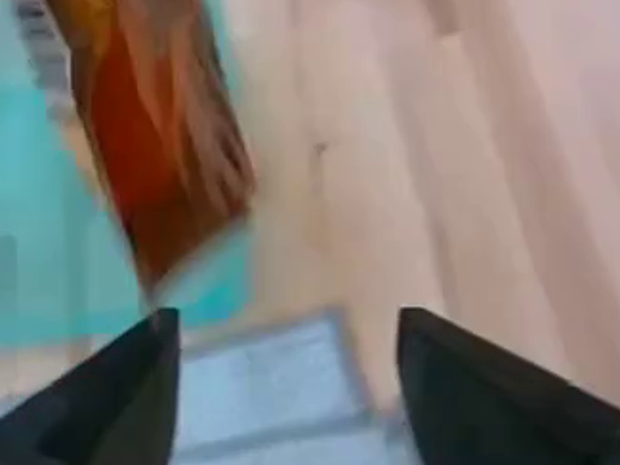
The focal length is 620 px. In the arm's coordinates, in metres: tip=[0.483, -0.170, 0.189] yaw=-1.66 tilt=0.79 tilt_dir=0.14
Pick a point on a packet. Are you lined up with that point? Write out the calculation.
Packet: pixel (144, 86)
Going straight down, the gripper lands at: (353, 428)
Error right in the picture ~ -0.013 m
Error up in the picture ~ 0.026 m
Picture right, in the arm's axes = (cos(yaw), sin(yaw)) = (cos(-1.66), sin(-1.66)) = (-0.089, -0.996)
Picture up, in the arm's axes = (-sin(yaw), cos(yaw)) = (0.996, -0.089)
Move = error right * picture right + error up * picture up = -0.013 * (-0.089, -0.996) + 0.026 * (0.996, -0.089) = (0.027, 0.011) m
Goal = tip + move = (0.483, -0.170) + (0.027, 0.011) = (0.510, -0.159) m
Length of the move = sqrt(0.027**2 + 0.011**2) = 0.029 m
Lined up (within 0.02 m)? 0.029 >= 0.02, so no
